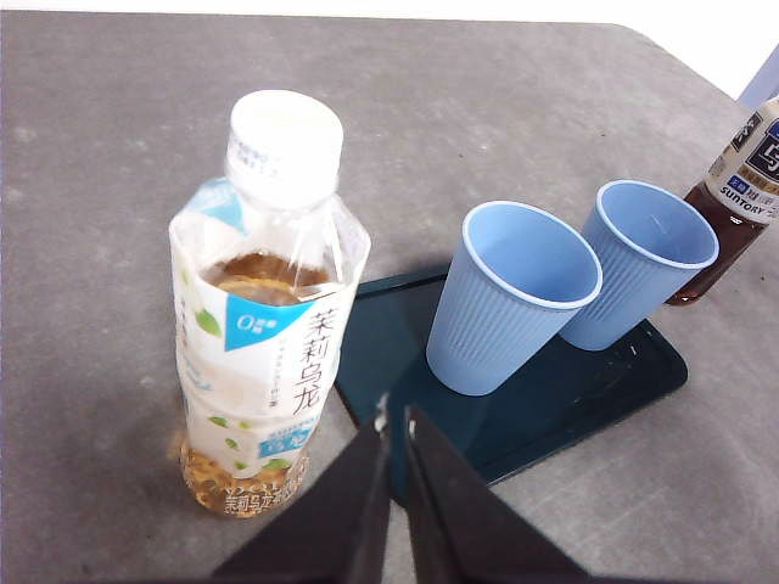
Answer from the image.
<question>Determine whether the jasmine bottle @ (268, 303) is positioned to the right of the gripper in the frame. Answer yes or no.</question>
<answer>no</answer>
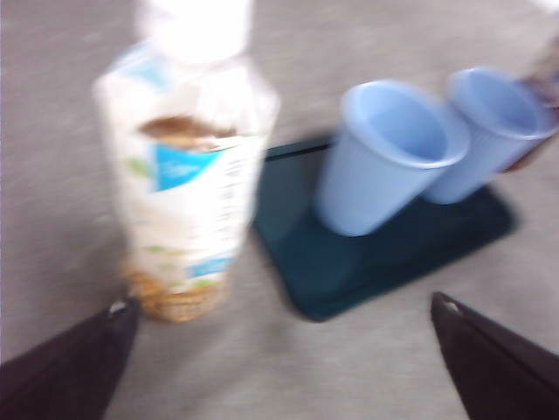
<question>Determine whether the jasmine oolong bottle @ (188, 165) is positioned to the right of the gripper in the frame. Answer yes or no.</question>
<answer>no</answer>
